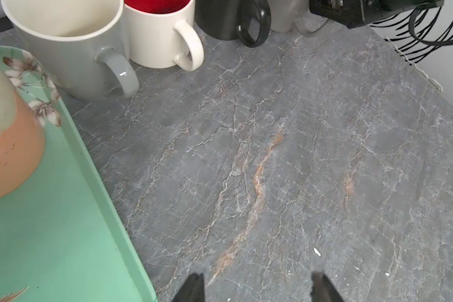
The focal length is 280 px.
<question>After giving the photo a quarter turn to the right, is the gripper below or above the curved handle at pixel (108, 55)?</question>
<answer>below</answer>
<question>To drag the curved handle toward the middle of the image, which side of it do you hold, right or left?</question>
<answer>right</answer>
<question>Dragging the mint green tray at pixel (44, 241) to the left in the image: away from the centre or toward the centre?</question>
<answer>away from the centre</answer>
